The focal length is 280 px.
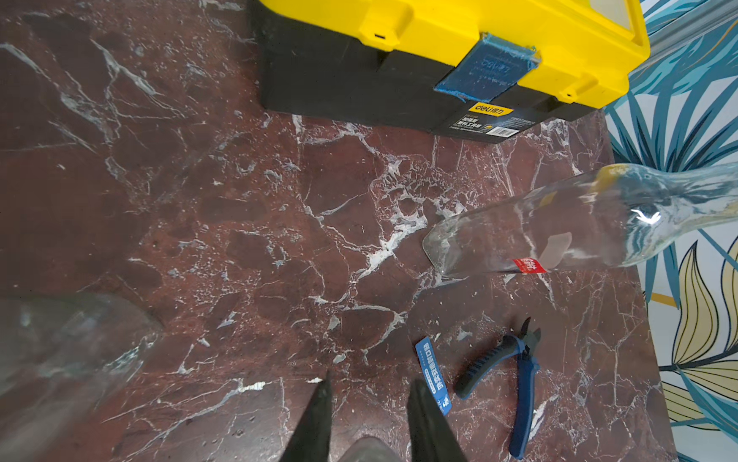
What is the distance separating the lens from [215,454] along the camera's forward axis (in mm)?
223

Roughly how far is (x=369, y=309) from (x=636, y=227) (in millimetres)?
219

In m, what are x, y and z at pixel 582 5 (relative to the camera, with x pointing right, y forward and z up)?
(0.167, 0.220, 0.165)

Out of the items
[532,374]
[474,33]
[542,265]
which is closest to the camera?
[474,33]

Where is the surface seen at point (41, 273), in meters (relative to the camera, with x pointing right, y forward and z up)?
(-0.226, 0.197, -0.028)

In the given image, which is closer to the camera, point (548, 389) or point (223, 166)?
point (223, 166)

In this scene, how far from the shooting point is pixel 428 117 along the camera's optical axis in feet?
1.039

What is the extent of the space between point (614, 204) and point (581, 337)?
0.359 meters

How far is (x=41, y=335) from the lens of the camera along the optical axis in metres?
0.193

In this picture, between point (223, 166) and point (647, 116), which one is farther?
point (647, 116)

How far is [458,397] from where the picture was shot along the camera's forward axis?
32.6 cm

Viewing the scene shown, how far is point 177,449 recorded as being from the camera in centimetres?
21.3

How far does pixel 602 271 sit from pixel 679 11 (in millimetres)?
442

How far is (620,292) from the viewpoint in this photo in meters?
0.509

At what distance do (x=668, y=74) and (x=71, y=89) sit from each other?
0.881 meters

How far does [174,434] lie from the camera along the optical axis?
0.702 ft

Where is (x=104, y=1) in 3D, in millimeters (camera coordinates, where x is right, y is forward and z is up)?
(-221, 238, 179)

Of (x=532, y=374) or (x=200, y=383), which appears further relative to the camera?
(x=532, y=374)

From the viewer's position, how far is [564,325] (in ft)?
1.400

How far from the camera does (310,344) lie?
0.266 meters

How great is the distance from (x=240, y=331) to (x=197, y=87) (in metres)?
0.207

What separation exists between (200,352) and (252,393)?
5.3cm

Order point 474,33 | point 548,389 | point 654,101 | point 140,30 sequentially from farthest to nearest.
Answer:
point 654,101 > point 548,389 > point 140,30 > point 474,33
